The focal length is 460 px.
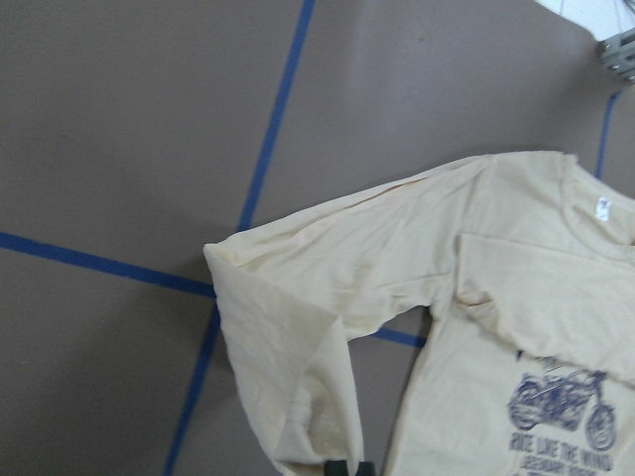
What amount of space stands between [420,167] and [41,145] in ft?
1.059

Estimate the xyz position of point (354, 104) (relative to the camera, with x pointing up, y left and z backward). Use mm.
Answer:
(126, -34, -426)

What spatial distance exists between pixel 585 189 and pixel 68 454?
1.810 feet

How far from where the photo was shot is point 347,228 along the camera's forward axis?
1.334 ft

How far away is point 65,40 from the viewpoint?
327 mm

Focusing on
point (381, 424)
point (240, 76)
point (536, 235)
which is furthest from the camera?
point (536, 235)

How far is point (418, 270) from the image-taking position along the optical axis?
1.424 ft

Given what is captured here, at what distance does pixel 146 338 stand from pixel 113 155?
0.140m

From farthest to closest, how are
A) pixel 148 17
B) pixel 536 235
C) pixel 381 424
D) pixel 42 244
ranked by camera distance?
1. pixel 536 235
2. pixel 381 424
3. pixel 148 17
4. pixel 42 244

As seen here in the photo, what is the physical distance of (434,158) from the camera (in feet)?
1.518

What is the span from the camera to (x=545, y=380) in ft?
1.596

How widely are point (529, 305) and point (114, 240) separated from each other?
0.400 m

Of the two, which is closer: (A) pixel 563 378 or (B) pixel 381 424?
(B) pixel 381 424

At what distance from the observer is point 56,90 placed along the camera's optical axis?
1.065ft

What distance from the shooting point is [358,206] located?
414 mm

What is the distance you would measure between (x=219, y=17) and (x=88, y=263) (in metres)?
0.220

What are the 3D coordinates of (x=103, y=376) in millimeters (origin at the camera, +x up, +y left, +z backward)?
(-101, 159, -342)

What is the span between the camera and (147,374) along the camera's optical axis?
35.3 centimetres

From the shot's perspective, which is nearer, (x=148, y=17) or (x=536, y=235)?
(x=148, y=17)

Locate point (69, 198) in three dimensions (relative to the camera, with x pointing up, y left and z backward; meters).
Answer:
(0.030, 0.177, -0.328)

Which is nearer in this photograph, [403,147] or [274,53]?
[274,53]

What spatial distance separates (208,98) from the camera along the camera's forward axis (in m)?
0.371

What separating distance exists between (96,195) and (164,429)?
0.186 meters
